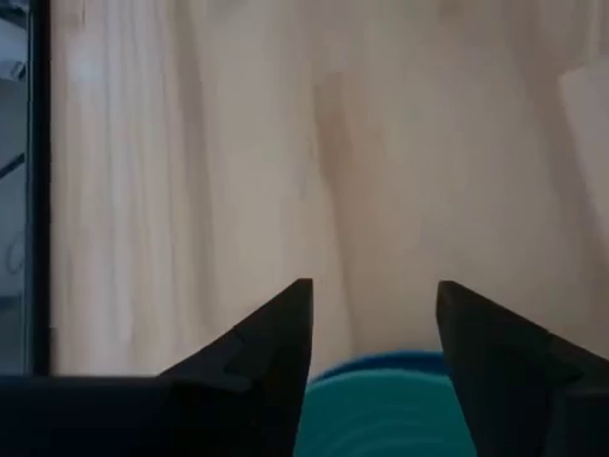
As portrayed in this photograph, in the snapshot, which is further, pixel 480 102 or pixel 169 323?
pixel 169 323

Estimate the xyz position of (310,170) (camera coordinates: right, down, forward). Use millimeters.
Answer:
(5, -38, 275)

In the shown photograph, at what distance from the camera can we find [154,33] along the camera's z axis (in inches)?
16.31

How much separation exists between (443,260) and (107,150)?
0.36m

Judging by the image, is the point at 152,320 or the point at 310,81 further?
the point at 152,320

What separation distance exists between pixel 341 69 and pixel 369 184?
0.08m

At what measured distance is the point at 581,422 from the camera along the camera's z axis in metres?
0.05

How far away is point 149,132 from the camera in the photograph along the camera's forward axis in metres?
0.40

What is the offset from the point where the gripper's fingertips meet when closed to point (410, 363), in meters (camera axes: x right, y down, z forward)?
(0.031, 0.046, 0.087)

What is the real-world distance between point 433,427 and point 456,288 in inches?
4.82

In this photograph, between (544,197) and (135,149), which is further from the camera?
(135,149)

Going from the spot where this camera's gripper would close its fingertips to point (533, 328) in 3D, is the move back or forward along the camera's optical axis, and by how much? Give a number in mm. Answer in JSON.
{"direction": "back", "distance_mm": 34}

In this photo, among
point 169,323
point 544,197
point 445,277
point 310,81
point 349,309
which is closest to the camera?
point 544,197

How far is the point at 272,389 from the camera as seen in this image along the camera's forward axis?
0.07 metres

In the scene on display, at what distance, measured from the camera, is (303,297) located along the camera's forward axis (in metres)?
0.09

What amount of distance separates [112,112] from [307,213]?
28.2 centimetres

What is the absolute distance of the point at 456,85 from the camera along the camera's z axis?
0.728ft

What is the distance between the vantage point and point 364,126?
0.836 ft

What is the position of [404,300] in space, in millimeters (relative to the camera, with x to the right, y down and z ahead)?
(56, 40, 224)

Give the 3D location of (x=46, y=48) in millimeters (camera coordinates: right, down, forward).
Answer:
(-324, -227, 551)

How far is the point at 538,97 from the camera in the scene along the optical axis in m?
0.20

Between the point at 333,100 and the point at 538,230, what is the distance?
0.15m

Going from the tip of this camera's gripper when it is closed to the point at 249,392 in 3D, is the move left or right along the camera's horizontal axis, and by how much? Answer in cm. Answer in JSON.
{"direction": "left", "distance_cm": 2.9}

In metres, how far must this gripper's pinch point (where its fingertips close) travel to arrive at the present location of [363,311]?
0.13

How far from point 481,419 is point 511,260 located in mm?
134

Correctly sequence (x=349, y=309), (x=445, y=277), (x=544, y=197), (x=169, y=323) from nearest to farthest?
(x=544, y=197), (x=445, y=277), (x=349, y=309), (x=169, y=323)

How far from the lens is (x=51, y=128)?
521mm
